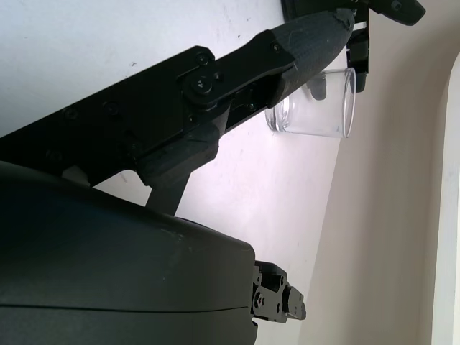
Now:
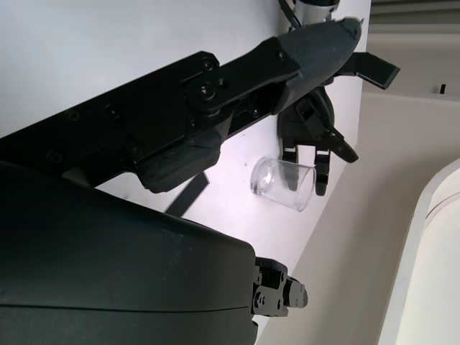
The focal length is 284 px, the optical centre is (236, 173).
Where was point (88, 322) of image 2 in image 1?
on the gripper
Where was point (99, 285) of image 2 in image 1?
on the gripper
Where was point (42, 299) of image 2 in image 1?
on the gripper
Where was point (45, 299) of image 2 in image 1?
on the gripper
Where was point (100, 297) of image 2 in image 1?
on the gripper
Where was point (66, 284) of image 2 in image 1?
on the gripper
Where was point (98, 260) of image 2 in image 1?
on the gripper
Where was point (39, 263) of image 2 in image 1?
on the gripper
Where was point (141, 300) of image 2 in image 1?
on the gripper
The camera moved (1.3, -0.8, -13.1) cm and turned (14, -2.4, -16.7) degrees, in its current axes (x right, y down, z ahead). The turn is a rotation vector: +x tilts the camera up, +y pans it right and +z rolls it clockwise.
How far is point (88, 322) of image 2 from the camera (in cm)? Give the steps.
Match in image 1: it moves with the camera, so can't triangulate
Depth by eye ≈ 5.3 cm
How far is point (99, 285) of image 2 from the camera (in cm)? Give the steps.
Match in image 1: it moves with the camera, so can't triangulate
Depth by eye ≈ 5.5 cm
